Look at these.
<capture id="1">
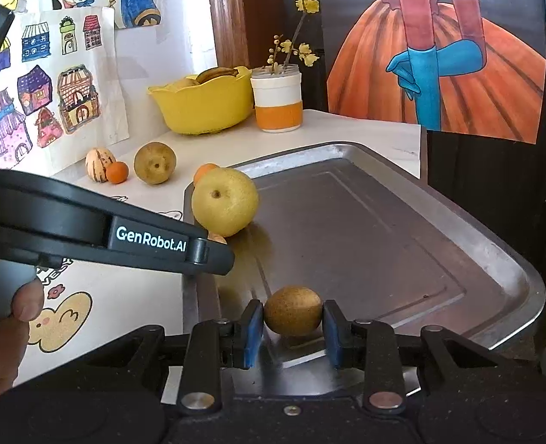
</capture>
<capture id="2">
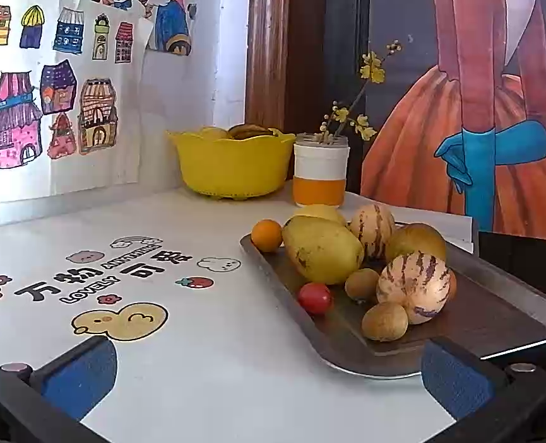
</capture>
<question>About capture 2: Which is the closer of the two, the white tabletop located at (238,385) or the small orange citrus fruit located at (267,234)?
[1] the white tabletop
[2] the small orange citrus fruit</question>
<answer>[1] the white tabletop</answer>
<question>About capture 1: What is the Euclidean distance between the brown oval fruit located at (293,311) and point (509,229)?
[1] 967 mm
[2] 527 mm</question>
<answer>[1] 967 mm</answer>
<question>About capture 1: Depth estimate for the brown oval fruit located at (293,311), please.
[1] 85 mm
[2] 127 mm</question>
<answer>[2] 127 mm</answer>
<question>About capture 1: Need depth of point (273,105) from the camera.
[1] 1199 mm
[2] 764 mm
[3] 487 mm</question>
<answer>[3] 487 mm</answer>
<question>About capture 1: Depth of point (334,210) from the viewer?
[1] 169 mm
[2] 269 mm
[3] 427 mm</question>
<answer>[2] 269 mm</answer>
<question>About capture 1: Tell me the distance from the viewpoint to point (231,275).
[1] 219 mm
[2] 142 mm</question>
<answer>[1] 219 mm</answer>
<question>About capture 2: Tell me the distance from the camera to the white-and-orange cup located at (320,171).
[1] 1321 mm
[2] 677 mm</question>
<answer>[2] 677 mm</answer>
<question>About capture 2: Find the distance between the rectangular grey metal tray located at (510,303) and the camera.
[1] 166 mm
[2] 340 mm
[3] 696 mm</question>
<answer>[2] 340 mm</answer>
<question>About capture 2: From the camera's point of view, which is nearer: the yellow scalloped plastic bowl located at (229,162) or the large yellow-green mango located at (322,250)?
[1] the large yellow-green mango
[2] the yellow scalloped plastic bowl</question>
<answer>[1] the large yellow-green mango</answer>
